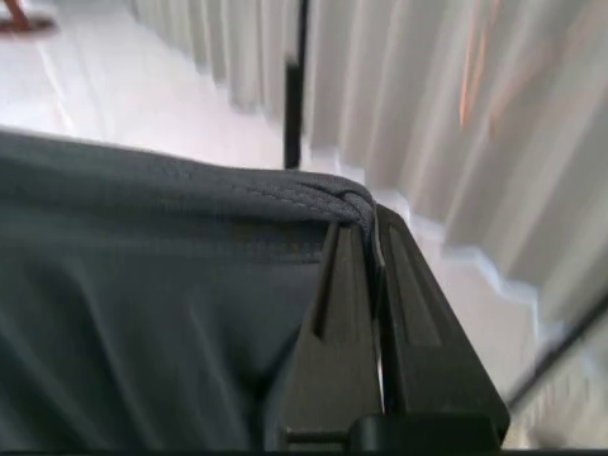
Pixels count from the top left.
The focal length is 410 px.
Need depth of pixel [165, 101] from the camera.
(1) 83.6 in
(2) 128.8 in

1

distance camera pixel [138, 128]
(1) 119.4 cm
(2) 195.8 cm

2

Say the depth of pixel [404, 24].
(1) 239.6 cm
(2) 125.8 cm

2

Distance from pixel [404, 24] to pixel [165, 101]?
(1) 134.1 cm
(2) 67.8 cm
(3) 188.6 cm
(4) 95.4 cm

1

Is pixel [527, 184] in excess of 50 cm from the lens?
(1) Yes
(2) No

1

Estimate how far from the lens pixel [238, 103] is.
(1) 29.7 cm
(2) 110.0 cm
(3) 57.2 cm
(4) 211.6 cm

4

